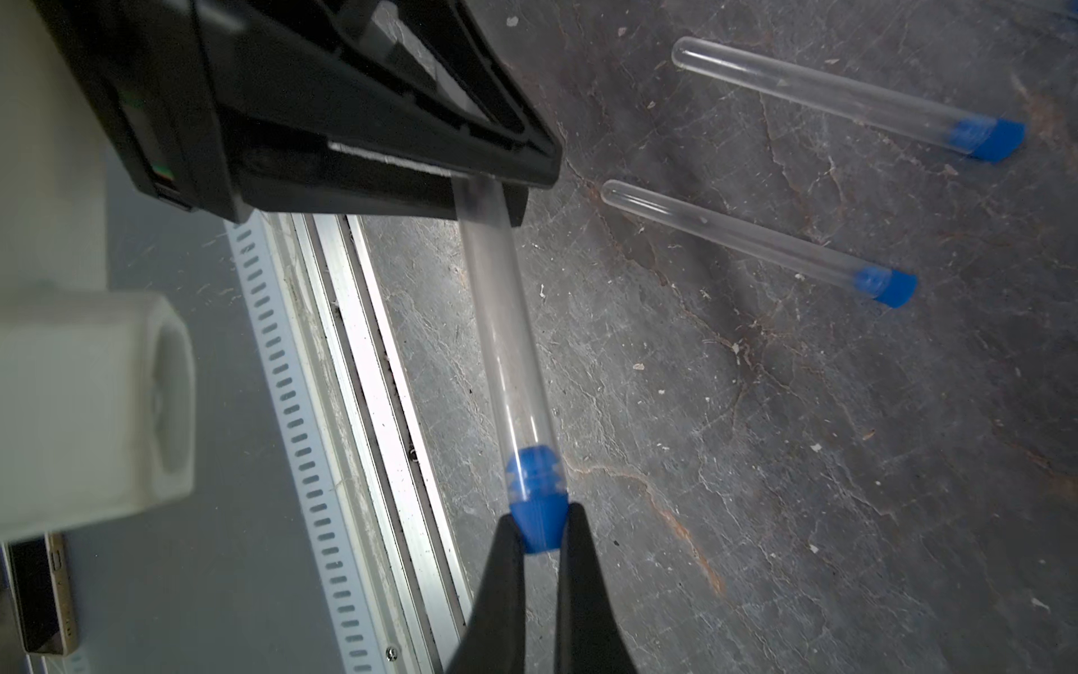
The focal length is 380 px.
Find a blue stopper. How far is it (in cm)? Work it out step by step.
Location: (537, 501)
Edge pixels: (510, 504), (567, 494)
Span in pixels = √((567 − 510)² + (504 − 494)²) = 58 px
Real span ≈ 1.3 cm
Depth = focal length × real span ÷ span in pixels = 380 × 1.3 ÷ 58 = 8.5 cm
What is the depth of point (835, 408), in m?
0.204
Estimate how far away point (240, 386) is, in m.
0.324
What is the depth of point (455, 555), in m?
0.273
